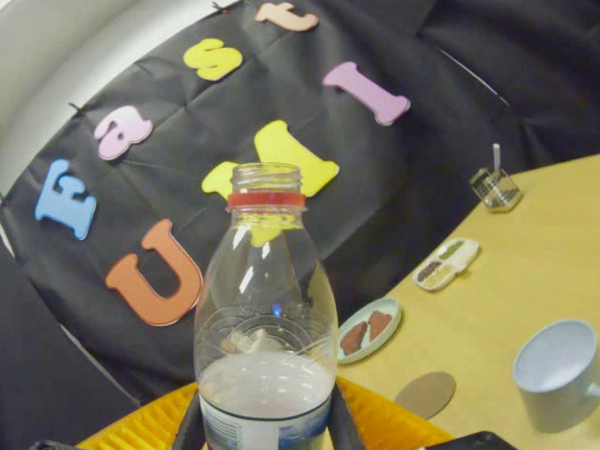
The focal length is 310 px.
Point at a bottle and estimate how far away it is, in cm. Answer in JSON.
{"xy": [267, 314], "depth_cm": 10.0}
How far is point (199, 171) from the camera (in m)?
0.945
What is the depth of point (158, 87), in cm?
100.1
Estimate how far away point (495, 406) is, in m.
0.236
